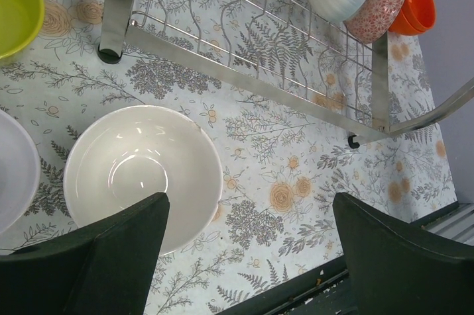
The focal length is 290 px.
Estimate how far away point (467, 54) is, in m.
0.65
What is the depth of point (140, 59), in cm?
31.8
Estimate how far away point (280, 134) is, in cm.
40.6
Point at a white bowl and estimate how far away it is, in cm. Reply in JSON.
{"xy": [142, 153], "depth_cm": 27.2}
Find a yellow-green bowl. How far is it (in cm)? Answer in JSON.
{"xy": [8, 16], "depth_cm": 25.1}
